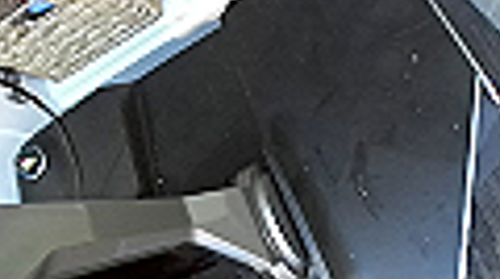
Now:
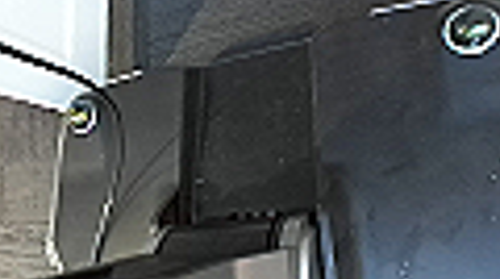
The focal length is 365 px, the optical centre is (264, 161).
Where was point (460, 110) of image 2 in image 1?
[362, 31]
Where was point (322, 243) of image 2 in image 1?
[278, 183]
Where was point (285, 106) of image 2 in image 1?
[216, 87]
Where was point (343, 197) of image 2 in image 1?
[288, 142]
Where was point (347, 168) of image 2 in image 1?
[284, 116]
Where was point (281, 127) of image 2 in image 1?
[218, 106]
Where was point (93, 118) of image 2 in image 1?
[42, 159]
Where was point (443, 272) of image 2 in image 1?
[393, 173]
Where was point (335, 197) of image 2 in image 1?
[281, 145]
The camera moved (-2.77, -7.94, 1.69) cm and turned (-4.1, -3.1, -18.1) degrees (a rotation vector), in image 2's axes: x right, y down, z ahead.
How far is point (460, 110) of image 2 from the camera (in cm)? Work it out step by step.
Match in image 1: (362, 31)
Lens distortion: small
Without the rotation = (362, 31) rotated by (4.1, 3.1, 18.1) degrees = (428, 41)
Parallax in y = 41 - 110 = -69 px
Pixels from centre = 41 - 161 = -120 px
Depth = (focal length * move down - pixels from centre * move ahead) / parallax = (365 * (-7.94) - (-120) * 1.69) / (-69) = (-2898.1 - (-202.8)) / (-69) = -2695.3 / (-69) = 39.1 cm
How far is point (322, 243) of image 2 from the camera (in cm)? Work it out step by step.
Match in image 1: (278, 183)
Lens distortion: small
Without the rotation = (278, 183) rotated by (4.1, 3.1, 18.1) degrees = (294, 164)
Parallax in y = 164 - 243 = -79 px
Pixels from centre = 164 - 161 = 3 px
Depth = (focal length * move down - pixels from centre * move ahead) / parallax = (365 * (-7.94) - 3 * 1.69) / (-79) = (-2898.1 - 5.07) / (-79) = -2903.17 / (-79) = 36.7 cm
